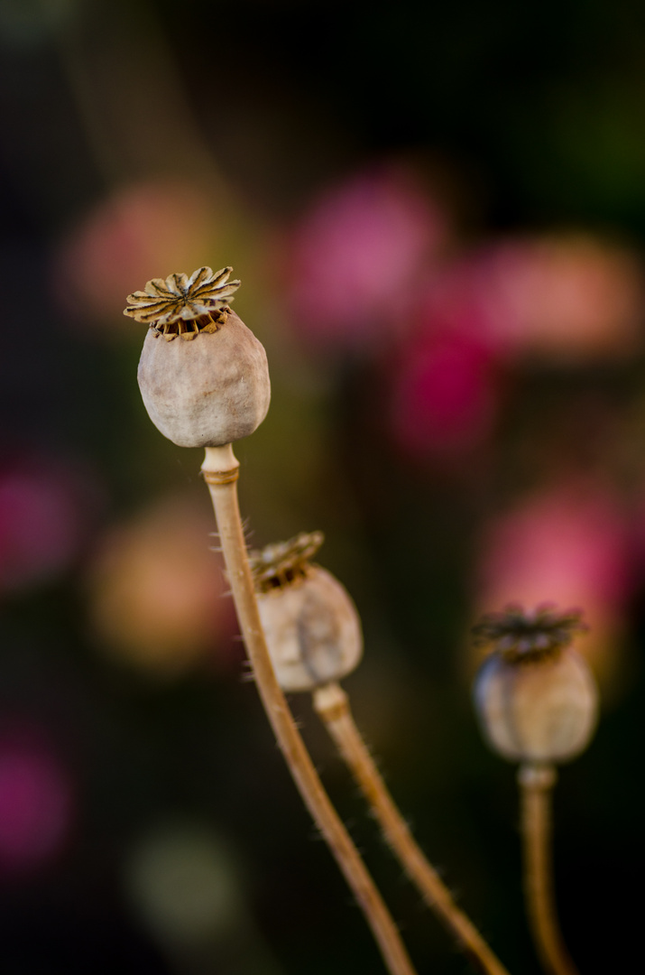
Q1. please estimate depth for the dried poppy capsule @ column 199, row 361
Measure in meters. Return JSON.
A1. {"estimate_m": 0.175}

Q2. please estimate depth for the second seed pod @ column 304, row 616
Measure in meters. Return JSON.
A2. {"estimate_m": 0.210}

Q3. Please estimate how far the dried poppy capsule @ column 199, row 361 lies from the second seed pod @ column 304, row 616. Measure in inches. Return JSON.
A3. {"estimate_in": 2.0}

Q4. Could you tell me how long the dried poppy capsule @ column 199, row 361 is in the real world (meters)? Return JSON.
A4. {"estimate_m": 0.022}

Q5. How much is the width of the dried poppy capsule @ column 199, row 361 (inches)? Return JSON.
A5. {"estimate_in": 0.6}

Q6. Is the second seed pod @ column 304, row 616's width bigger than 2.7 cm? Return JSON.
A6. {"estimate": false}

